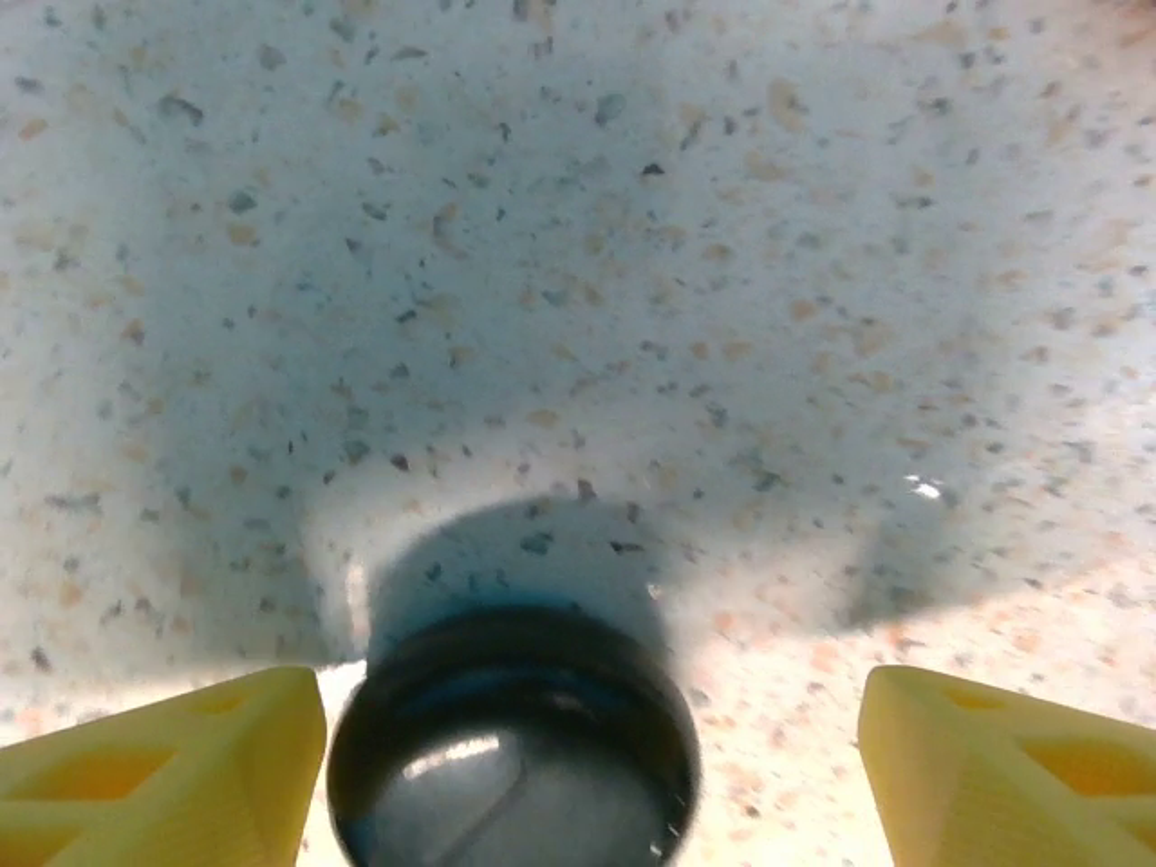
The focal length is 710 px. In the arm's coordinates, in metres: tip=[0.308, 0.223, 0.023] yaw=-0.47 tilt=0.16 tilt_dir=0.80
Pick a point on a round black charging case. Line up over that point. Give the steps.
Round black charging case: at (519, 736)
Where the gripper would land: (591, 703)
Gap right in the picture ≈ -0.009 m
Gap up in the picture ≈ 0.002 m
Picture right, in the arm's axes = (cos(yaw), sin(yaw)) = (cos(-0.47), sin(-0.47)) = (0.892, -0.453)
Picture up, in the arm's axes = (-sin(yaw), cos(yaw)) = (0.453, 0.892)
Move = gap right × picture right + gap up × picture up = -0.009 × (0.892, -0.453) + 0.002 × (0.453, 0.892) = (-0.007, 0.006) m
New position = tip + move = (0.308, 0.223) + (-0.007, 0.006) = (0.301, 0.229) m
Length of the move = √((-0.007)² + 0.006²) = 0.009 m
Lined up before moving (within 0.02 m)? 0.009 < 0.02, so yes
